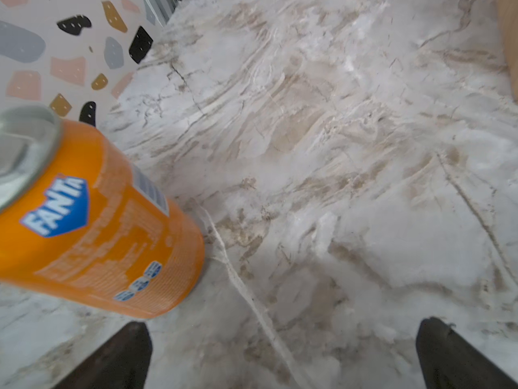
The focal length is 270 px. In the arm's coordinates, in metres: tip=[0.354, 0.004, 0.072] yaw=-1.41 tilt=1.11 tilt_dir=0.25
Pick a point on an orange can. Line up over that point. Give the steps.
Orange can: pixel (37, 208)
Spot straight below the gripper: (308, 356)
Gap right in the image ≈ -0.077 m
Gap up in the image ≈ 0.031 m
Image right, in the arm's axes = (cos(yaw), sin(yaw)) = (cos(-1.41), sin(-1.41)) = (0.160, -0.987)
Image up, in the arm's axes = (-sin(yaw), cos(yaw)) = (0.987, 0.160)
Move = gap right × image right + gap up × image up = -0.077 × (0.160, -0.987) + 0.031 × (0.987, 0.160) = (0.018, 0.081) m
Goal = tip + move = (0.354, 0.004) + (0.018, 0.081) = (0.372, 0.085) m
Length of the move = √(0.018² + 0.081²) = 0.083 m
Lined up already (within 0.02 m)? 0.083 ≥ 0.02, so no
